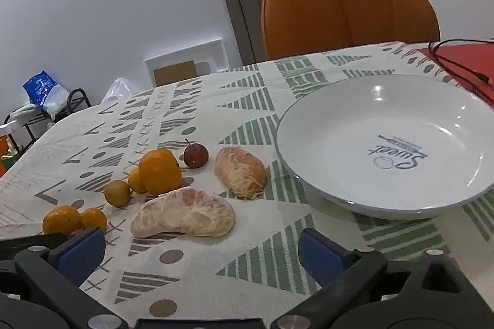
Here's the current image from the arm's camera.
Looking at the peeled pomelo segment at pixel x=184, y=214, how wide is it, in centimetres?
4.0 centimetres or so.
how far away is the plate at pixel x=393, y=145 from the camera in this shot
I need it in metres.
About 0.256 metres from the camera.
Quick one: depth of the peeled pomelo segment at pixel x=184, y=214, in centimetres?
About 25.5 centimetres.
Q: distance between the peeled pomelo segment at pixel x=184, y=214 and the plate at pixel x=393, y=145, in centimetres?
The distance is about 19.7 centimetres.
